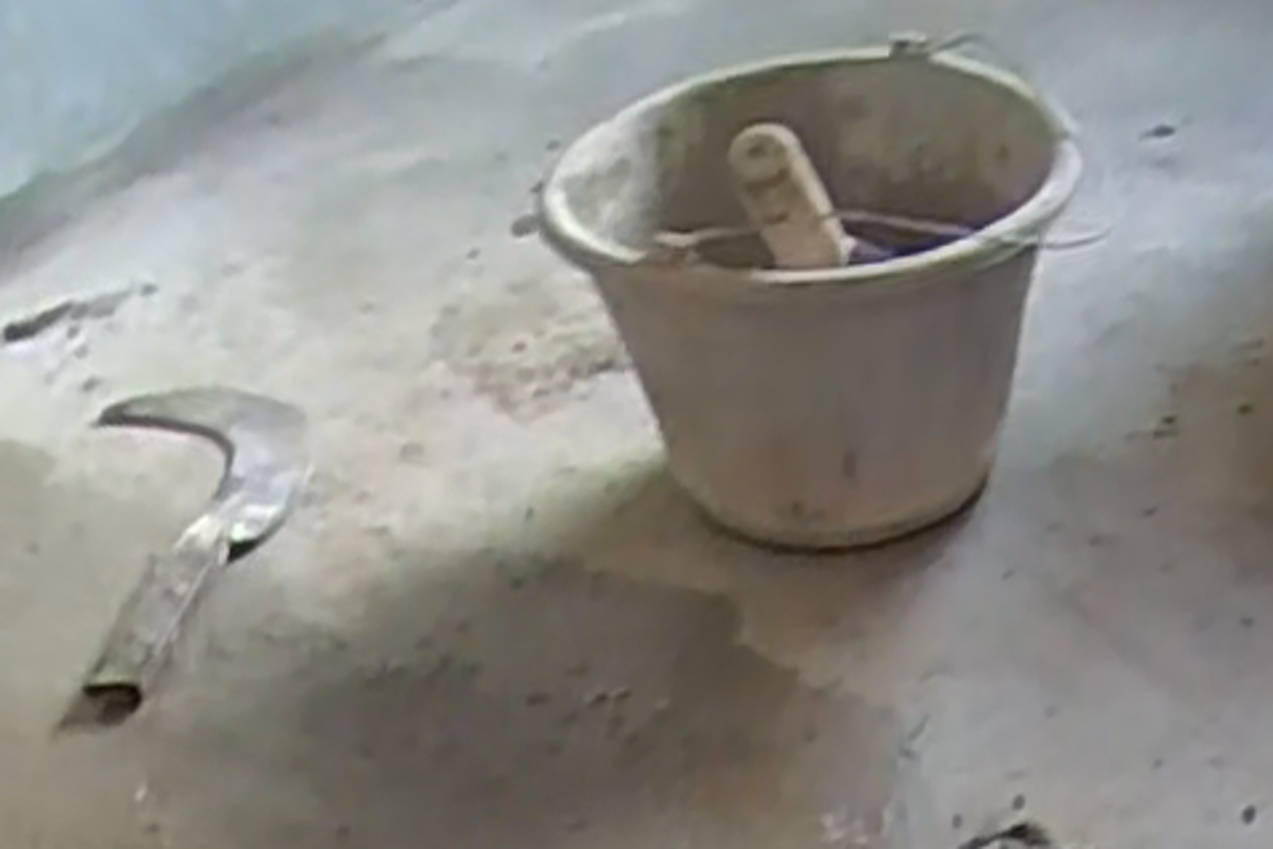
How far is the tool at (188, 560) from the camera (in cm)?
108.1
